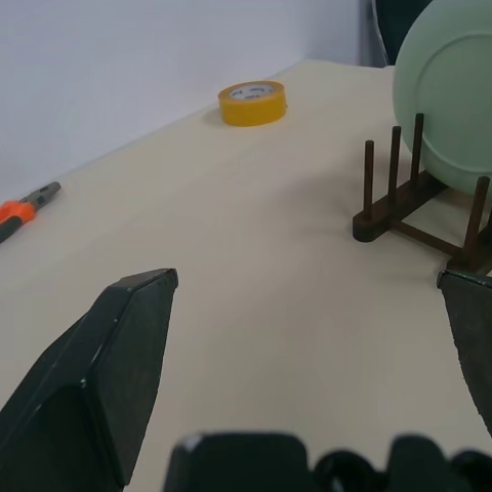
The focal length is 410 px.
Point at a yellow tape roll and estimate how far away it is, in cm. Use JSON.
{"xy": [250, 103], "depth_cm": 59.6}
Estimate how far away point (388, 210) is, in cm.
36.7
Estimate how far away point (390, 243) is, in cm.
35.9
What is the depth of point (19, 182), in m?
0.515
